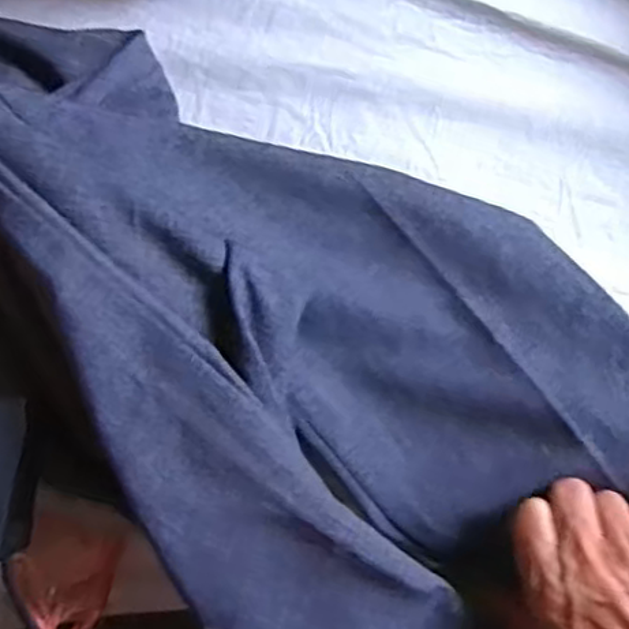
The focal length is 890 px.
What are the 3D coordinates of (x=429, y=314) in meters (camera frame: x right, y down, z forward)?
(0.060, 0.000, 0.455)

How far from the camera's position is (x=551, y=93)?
1.613 ft

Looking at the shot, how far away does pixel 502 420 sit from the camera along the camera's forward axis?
44.7 cm

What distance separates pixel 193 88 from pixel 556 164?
21.3cm

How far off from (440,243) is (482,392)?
8.0 cm

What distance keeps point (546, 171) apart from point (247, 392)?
0.703 feet

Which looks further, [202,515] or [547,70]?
[547,70]

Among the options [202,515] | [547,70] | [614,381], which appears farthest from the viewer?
[547,70]

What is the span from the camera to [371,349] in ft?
1.493

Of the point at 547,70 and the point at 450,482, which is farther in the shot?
the point at 547,70

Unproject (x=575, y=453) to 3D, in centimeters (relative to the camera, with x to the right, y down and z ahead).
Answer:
(13.0, 7.0, 43.1)

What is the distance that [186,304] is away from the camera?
420 mm

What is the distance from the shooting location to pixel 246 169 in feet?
1.490

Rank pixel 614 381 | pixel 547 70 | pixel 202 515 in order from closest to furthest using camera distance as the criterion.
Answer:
1. pixel 202 515
2. pixel 614 381
3. pixel 547 70

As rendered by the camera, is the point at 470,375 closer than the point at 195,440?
No

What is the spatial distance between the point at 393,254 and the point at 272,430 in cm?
11.9

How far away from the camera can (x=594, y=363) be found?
0.436 m

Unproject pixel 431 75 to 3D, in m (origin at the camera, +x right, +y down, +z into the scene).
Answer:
(0.068, -0.136, 0.509)

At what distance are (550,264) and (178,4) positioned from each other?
0.899ft

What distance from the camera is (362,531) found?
40.9 cm

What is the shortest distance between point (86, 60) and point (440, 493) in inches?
11.78

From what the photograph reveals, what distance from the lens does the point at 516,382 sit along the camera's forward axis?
17.55 inches

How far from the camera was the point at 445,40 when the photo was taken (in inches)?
20.22
